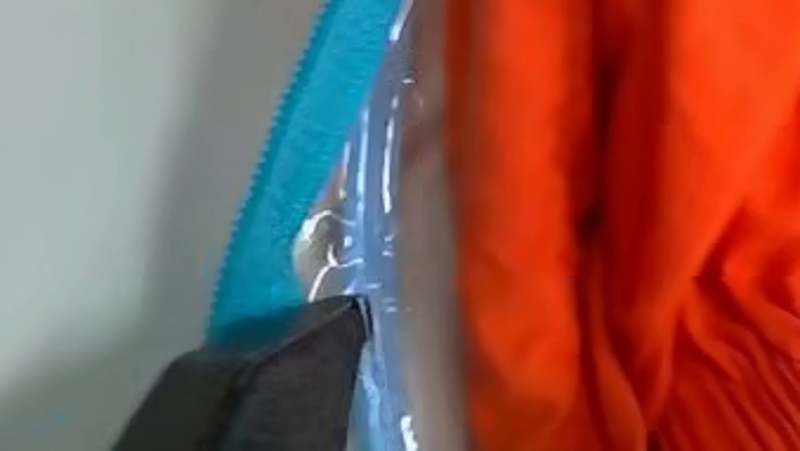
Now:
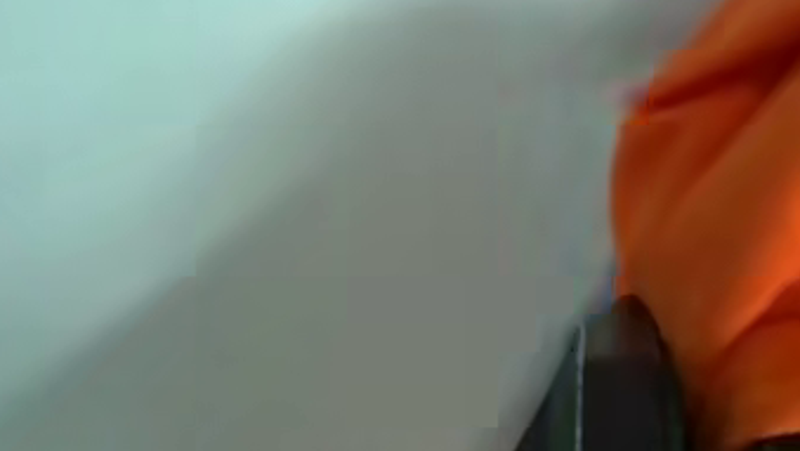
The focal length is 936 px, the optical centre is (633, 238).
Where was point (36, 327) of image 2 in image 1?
out of view
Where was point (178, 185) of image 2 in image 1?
out of view
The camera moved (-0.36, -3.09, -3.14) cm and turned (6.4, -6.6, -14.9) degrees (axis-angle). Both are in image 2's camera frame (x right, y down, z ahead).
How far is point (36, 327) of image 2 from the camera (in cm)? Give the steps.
Match in image 1: out of view, so can't triangulate
Estimated depth ≈ 10.6 cm
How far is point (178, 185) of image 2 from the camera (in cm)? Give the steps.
Match in image 1: out of view, so can't triangulate
Estimated depth ≈ 11.9 cm
